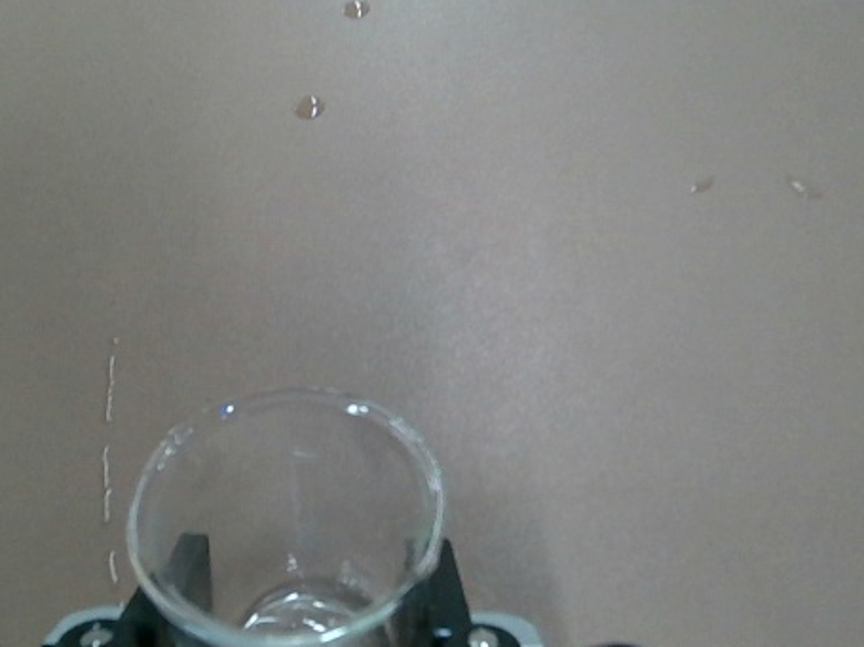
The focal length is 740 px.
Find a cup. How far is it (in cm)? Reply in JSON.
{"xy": [283, 534], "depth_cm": 16.2}
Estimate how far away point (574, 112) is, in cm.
23.1
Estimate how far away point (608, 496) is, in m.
0.171
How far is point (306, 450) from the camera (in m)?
0.168
